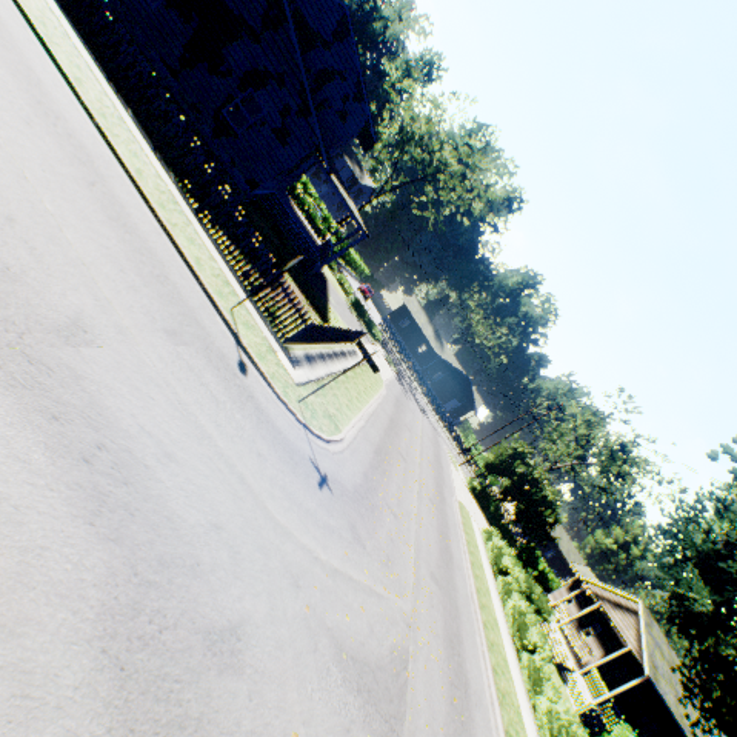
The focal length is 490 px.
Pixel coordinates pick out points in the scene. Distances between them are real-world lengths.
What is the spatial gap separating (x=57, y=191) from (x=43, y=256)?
2211 mm

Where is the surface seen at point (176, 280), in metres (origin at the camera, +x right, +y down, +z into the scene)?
(-4.29, -1.92, 11.31)

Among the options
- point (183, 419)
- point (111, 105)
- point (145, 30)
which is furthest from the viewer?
point (145, 30)

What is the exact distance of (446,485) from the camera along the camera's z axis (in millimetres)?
32716

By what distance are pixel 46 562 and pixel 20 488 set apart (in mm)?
758

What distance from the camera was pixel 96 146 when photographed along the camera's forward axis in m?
11.8

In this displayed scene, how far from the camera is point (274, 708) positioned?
5.76 metres

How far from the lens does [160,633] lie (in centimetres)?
500

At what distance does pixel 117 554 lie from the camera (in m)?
5.15

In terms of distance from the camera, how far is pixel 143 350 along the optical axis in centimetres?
820

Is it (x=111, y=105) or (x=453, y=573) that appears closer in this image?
(x=111, y=105)

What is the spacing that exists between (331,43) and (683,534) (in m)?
31.5

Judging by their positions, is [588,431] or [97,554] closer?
[97,554]

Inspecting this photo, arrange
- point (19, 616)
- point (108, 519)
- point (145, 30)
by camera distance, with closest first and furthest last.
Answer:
1. point (19, 616)
2. point (108, 519)
3. point (145, 30)

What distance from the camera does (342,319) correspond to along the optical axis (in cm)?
3411

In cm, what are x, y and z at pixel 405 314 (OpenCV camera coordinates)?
(594, -833, 7887)

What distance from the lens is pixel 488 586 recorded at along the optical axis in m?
23.7

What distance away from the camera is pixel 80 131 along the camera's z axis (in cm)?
1155

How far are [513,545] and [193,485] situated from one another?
4530 centimetres

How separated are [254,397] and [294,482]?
7.23ft

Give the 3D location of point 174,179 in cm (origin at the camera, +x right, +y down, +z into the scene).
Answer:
(-599, -581, 1590)

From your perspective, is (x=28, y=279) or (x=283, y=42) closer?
(x=28, y=279)

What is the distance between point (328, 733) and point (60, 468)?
487cm
